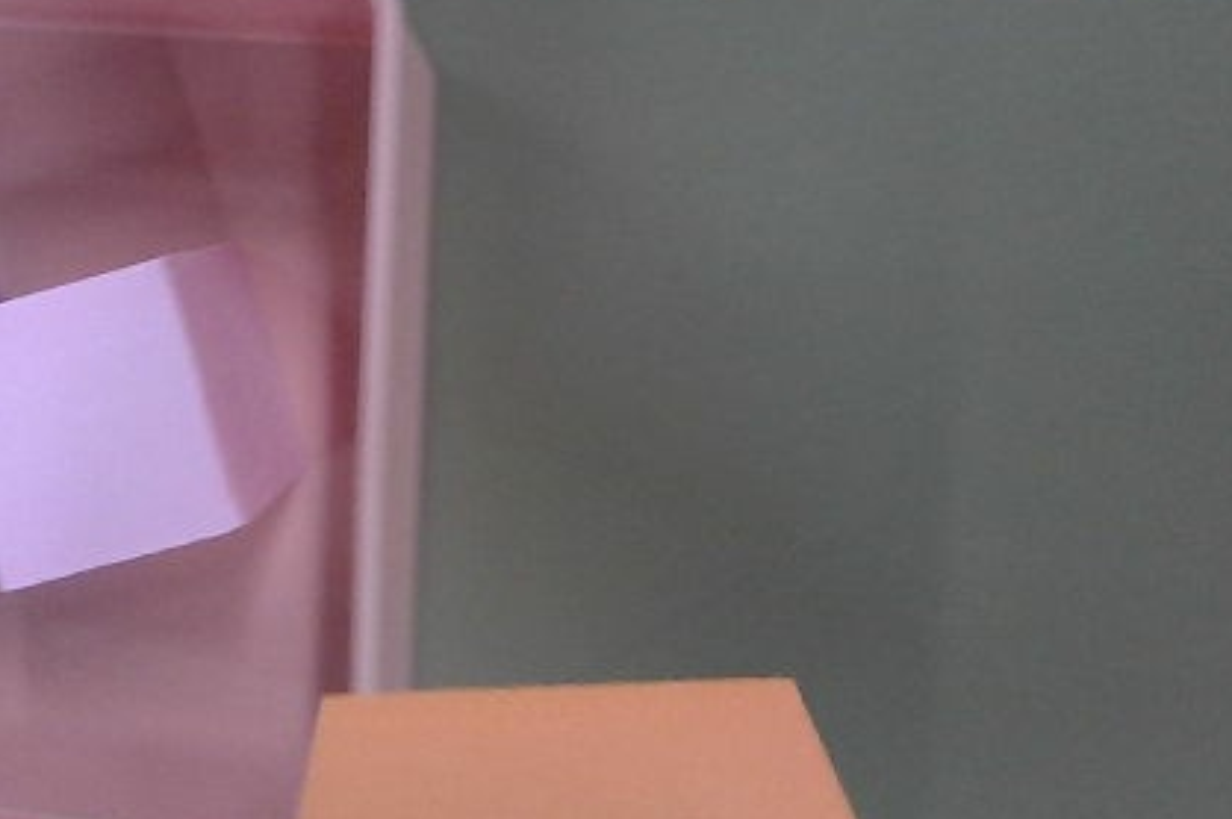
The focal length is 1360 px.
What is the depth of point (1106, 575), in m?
0.341
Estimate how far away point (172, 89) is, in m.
0.361
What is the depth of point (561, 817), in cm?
14.5
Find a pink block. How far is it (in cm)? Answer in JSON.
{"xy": [116, 416], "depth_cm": 30.7}
